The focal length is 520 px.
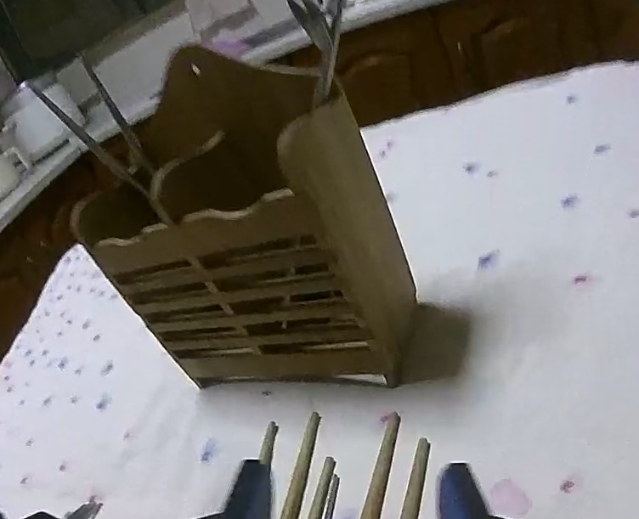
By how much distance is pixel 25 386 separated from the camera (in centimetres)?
43.6

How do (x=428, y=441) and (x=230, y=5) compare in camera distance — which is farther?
(x=230, y=5)

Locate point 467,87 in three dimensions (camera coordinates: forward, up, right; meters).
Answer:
(1.153, 0.414, 0.338)

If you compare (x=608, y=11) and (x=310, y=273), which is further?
(x=608, y=11)

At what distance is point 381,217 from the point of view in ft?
0.85

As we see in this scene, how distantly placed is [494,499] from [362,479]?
0.06m

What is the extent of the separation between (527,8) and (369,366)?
1.06 m

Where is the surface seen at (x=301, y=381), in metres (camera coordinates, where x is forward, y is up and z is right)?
(0.287, -0.068, -0.010)

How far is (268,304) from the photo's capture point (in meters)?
0.26

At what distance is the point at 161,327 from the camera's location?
0.972 ft

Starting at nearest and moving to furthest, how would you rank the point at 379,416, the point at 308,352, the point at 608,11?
the point at 379,416 → the point at 308,352 → the point at 608,11

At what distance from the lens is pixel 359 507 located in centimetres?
20.7

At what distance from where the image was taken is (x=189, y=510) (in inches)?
9.56

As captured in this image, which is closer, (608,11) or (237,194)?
(237,194)

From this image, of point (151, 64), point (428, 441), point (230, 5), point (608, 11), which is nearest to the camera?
point (428, 441)

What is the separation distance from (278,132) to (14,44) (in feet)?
7.95

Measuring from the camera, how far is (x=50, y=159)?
1.52 meters

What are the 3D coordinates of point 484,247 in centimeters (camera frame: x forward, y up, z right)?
(31.5, 0.9, 10.2)

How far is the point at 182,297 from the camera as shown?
0.894ft

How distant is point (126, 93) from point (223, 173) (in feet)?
6.27

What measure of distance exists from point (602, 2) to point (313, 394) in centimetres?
102.5

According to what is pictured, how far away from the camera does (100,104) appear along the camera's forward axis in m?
1.96

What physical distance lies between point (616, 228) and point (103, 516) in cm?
35.0
